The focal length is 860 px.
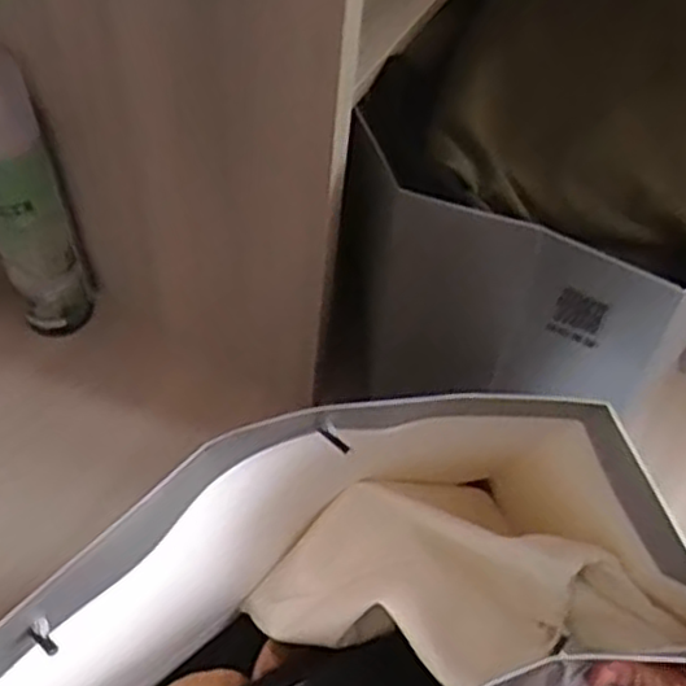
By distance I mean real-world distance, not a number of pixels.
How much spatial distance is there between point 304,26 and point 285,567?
0.268 meters

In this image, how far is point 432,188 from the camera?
0.406 m

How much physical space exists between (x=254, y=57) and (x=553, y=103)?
0.152 m

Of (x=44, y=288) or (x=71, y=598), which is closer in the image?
(x=71, y=598)

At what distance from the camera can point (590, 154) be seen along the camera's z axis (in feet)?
1.376

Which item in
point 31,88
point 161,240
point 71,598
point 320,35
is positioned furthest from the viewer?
point 161,240

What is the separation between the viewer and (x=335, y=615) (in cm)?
43.4

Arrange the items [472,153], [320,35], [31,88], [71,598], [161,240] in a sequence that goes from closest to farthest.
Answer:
1. [71,598]
2. [320,35]
3. [472,153]
4. [31,88]
5. [161,240]

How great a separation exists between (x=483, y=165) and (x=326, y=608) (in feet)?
0.773

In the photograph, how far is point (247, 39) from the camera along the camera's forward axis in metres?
0.374

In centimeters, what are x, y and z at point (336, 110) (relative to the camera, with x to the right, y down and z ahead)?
(-0.3, -10.2, 37.6)

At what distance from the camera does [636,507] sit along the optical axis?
0.337 meters

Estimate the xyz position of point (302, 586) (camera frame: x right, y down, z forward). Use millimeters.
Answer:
(-21, 126, 444)

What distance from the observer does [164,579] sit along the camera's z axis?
46.5cm

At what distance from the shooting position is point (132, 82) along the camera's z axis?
0.438 meters

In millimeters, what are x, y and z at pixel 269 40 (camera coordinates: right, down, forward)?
(-32, -130, 367)

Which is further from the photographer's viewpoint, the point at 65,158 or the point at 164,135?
the point at 65,158

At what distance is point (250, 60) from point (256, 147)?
0.052 m

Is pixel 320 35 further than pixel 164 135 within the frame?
No

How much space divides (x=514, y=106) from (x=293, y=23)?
130 millimetres

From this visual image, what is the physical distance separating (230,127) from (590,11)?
8.00 inches

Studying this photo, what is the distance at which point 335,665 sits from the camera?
0.437 meters

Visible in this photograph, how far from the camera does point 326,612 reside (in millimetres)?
437
